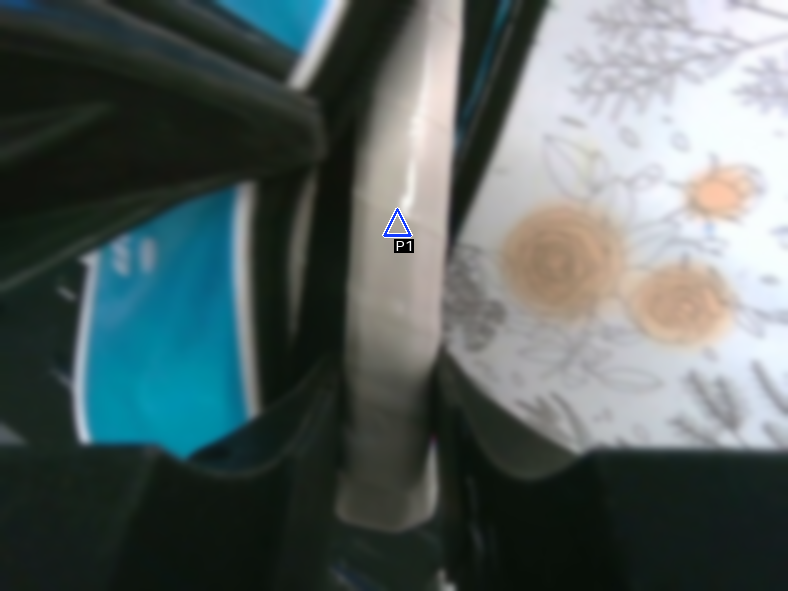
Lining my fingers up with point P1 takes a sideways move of 0.2 cm right.
